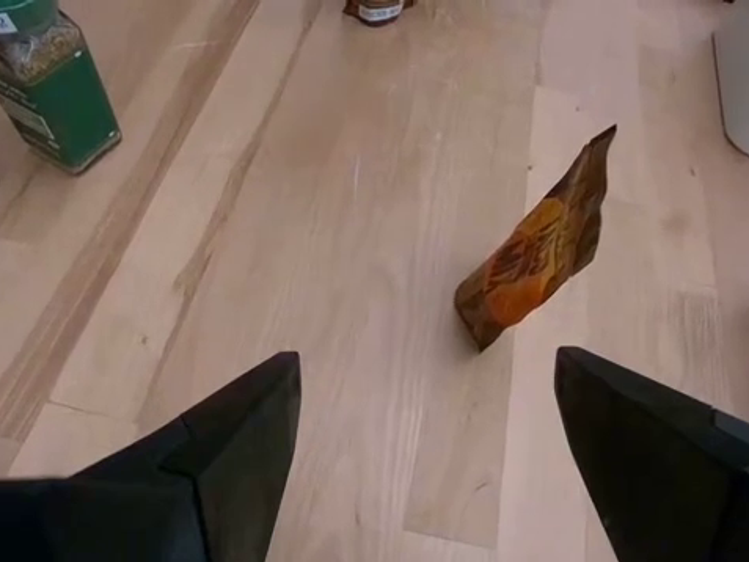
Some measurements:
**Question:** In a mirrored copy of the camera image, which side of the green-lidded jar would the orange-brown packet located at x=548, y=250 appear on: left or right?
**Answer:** Left

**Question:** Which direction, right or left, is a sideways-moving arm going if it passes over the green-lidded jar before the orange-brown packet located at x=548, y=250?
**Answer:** Right

